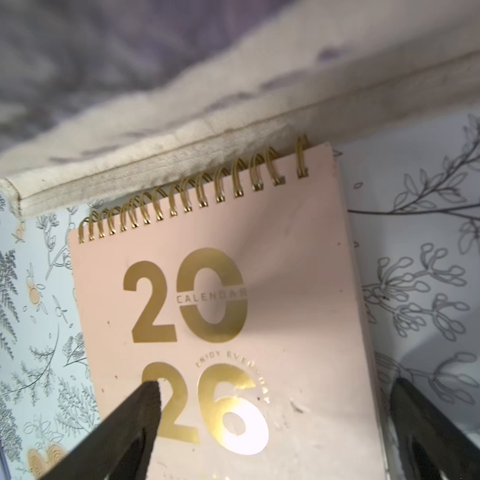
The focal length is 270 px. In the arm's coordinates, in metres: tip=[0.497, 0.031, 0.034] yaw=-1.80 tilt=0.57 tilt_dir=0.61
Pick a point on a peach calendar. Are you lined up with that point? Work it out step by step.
Peach calendar: pixel (257, 232)
Spot straight below the gripper: (280, 383)
Gap right in the picture: about -0.009 m
Gap up in the picture: about 0.053 m
Picture right, in the arm's axes = (cos(yaw), sin(yaw)) = (cos(-1.80), sin(-1.80)) = (-0.227, -0.974)
Picture up, in the arm's axes = (-sin(yaw), cos(yaw)) = (0.974, -0.227)
Move = gap right * picture right + gap up * picture up = -0.009 * (-0.227, -0.974) + 0.053 * (0.974, -0.227) = (0.054, -0.003) m
Target = tip + move = (0.497, 0.031) + (0.054, -0.003) = (0.551, 0.028) m
Length of the move = sqrt(0.054^2 + (-0.003)^2) = 0.054 m
Lined up (within 0.02 m)? 0.054 >= 0.02, so no
